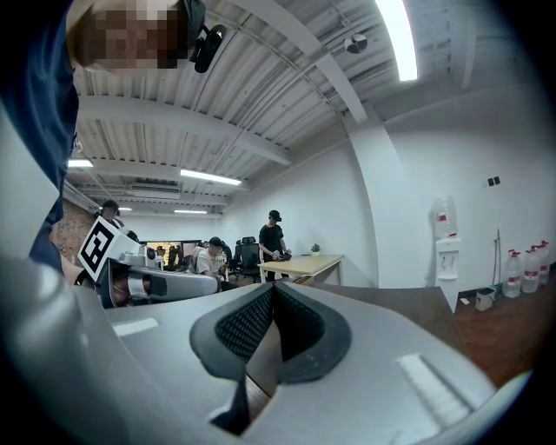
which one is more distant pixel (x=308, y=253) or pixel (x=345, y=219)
pixel (x=308, y=253)

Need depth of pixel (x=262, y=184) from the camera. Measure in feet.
10.8

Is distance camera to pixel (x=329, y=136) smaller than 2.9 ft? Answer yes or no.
No.

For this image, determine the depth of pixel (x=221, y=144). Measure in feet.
7.1

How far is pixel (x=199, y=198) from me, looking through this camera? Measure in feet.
13.6

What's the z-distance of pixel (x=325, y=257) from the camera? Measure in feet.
6.3

